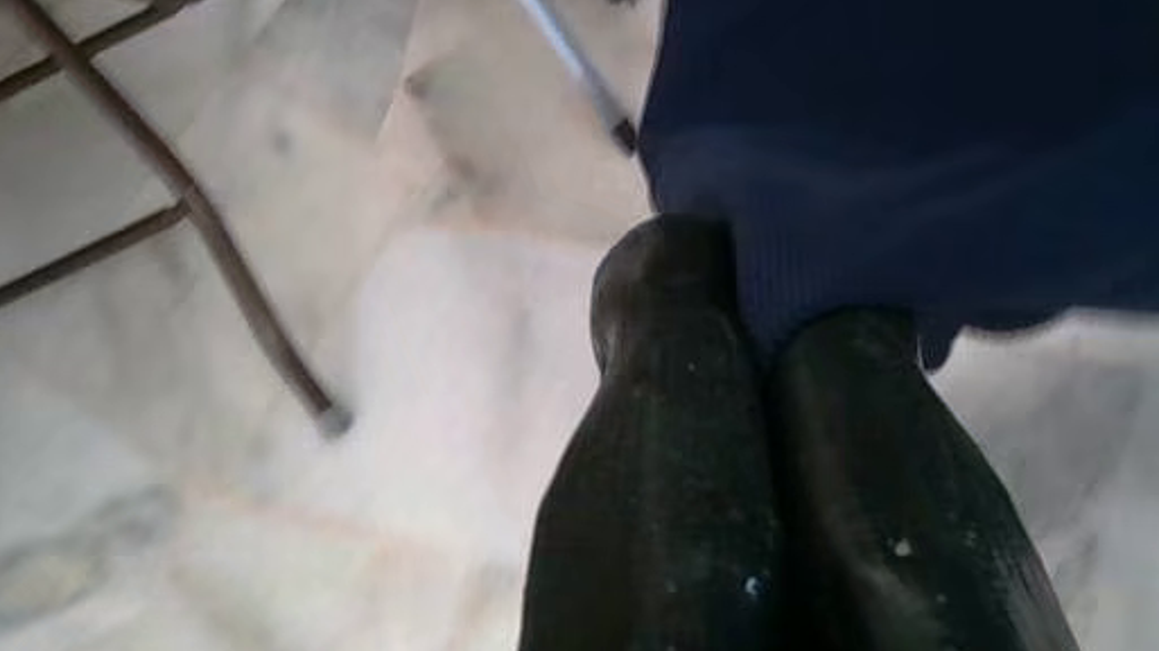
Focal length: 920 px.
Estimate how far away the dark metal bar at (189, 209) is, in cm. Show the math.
True size ~ 41.2 cm
Edges: (45, 9), (347, 429)
Size in the image = sqrt((347 - 45)**2 + (429 - 9)**2) = 517 px
Distance = focal length * true size / size in the image = 920 * 41.2 / 517 = 73.3 cm
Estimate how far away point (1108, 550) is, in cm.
65.8
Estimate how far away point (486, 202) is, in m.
0.880
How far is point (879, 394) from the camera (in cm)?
6.5
